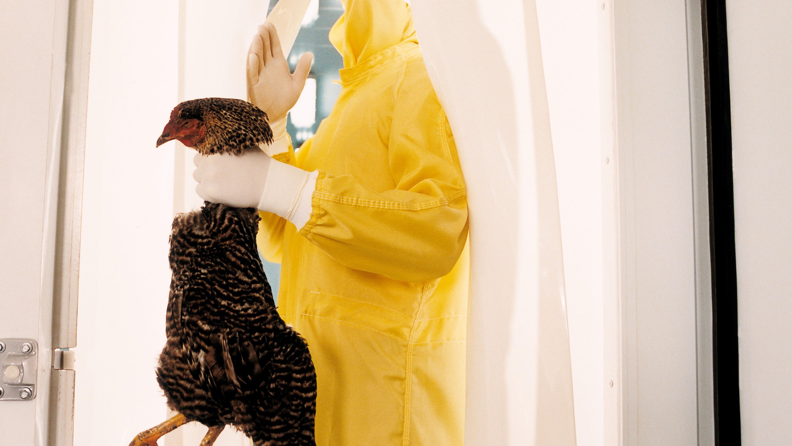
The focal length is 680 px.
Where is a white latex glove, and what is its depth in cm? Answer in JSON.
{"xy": [256, 184], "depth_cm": 103.6}
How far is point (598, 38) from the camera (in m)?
1.241
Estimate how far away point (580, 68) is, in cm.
122.8
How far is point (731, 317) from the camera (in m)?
1.114
